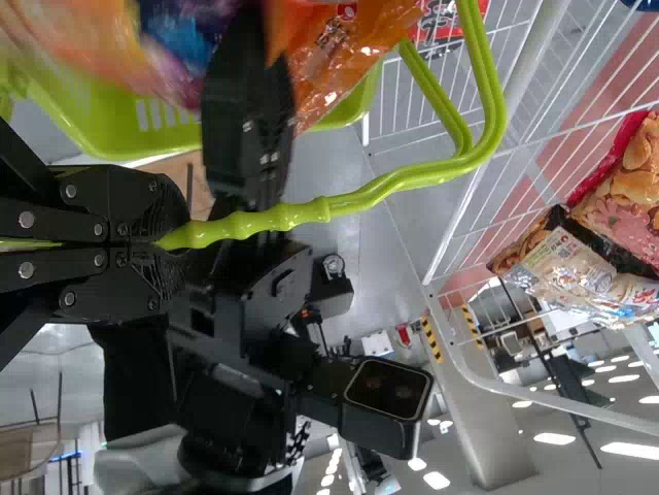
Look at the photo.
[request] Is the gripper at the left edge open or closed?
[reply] It is closed on a green handle.
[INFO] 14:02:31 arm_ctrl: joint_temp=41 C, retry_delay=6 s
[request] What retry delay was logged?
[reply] The logged retry delay was 6 s.
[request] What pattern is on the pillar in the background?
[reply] Yellow and black stripes
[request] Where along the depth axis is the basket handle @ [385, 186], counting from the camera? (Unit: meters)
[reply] 0.193
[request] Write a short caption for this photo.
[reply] A robot gripper holds the green handle of a shopping basket beside a white wire rack of packaged snacks.
